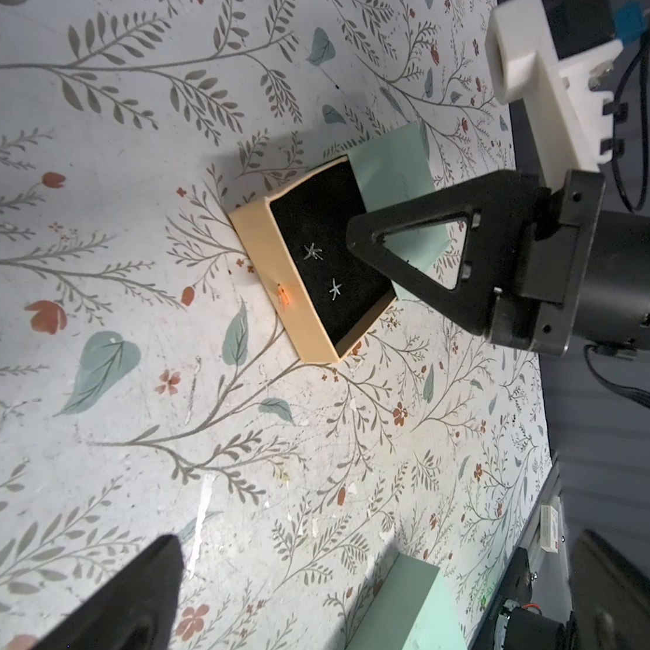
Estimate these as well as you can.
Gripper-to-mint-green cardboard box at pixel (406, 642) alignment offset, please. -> Slide 2.1 cm right and 18.8 cm down.
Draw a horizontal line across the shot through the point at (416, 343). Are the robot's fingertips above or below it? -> The robot's fingertips appear below the point at (416, 343) in the shot.
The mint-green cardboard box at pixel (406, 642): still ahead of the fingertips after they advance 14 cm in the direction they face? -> no
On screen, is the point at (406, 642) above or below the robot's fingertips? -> The point at (406, 642) appears below the robot's fingertips in the camera image.
